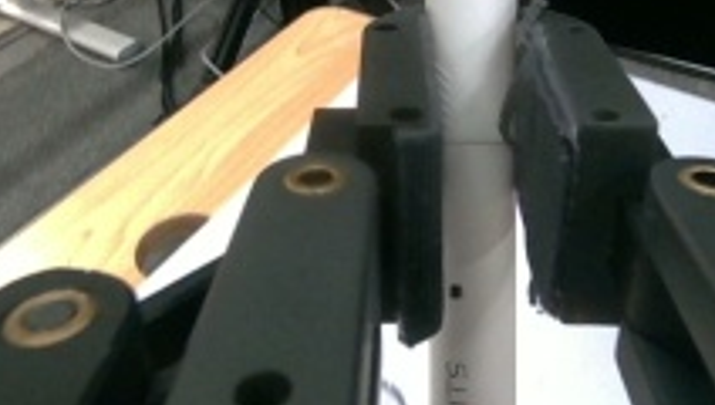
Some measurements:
The actual distance between the point at 160,153 and the point at 92,25 is close to 132 centimeters.
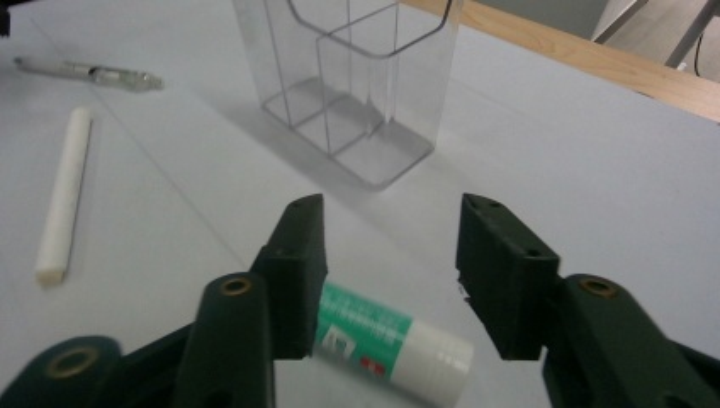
The actual distance between the point at 241,75 and the point at 309,101 is close to 12 centimeters.
